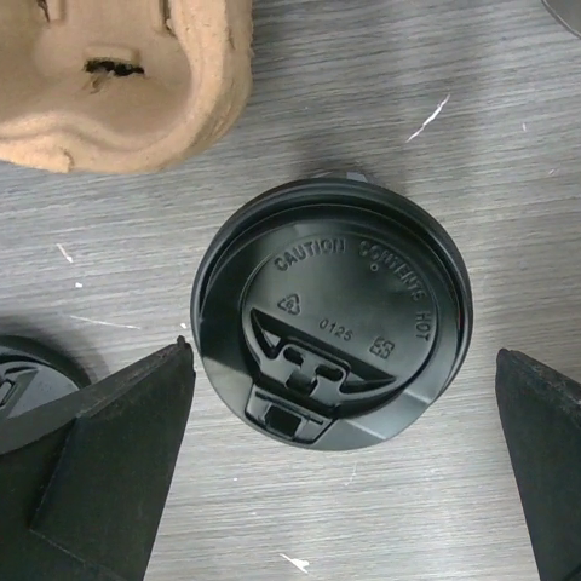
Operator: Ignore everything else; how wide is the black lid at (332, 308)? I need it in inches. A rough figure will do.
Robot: 3 in
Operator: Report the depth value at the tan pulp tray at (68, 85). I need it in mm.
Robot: 177 mm
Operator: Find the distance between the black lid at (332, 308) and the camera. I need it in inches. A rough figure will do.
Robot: 6 in
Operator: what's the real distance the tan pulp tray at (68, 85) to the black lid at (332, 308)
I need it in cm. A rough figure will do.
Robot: 12 cm
